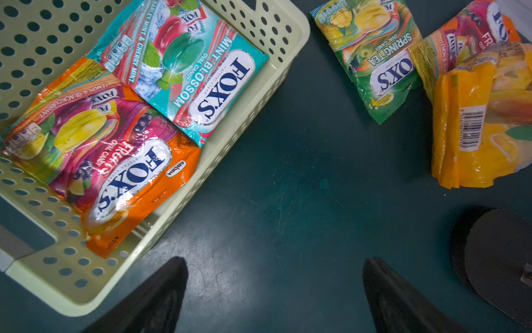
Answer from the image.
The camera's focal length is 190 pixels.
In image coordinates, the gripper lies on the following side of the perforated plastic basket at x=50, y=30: right.
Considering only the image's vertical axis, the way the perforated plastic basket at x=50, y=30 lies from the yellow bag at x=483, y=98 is up.
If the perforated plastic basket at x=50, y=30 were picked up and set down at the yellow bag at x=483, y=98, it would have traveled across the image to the right.
